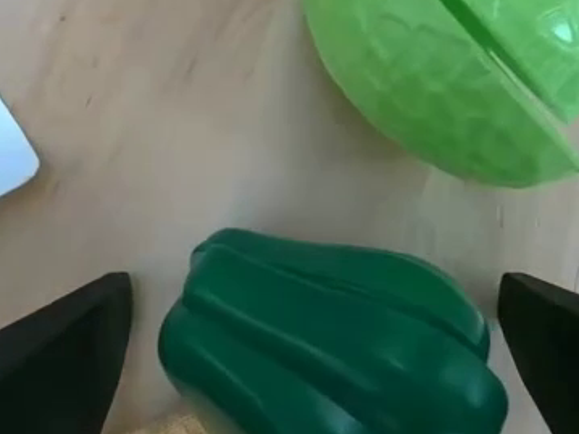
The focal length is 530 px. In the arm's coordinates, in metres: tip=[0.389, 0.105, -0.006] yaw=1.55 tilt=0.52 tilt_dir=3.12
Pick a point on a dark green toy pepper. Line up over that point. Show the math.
Dark green toy pepper: pixel (331, 362)
Where the gripper would land: (330, 295)
Error right in the image ≈ -0.003 m
Error up in the image ≈ -0.010 m
Image right, in the arm's axes = (cos(yaw), sin(yaw)) = (cos(1.55), sin(1.55)) = (0.021, 1.000)
Image up, in the arm's axes = (-sin(yaw), cos(yaw)) = (-1.000, 0.021)
Move = error right * image right + error up * image up = -0.003 * (0.021, 1.000) + (-0.010) * (-1.000, 0.021) = (0.010, -0.003) m
New position = tip + move = (0.389, 0.105) + (0.010, -0.003) = (0.399, 0.102) m
Distance to move = sqrt(0.010^2 + (-0.003)^2) = 0.010 m
Lined up before moving (within 0.02 m)? 0.010 < 0.02, so yes
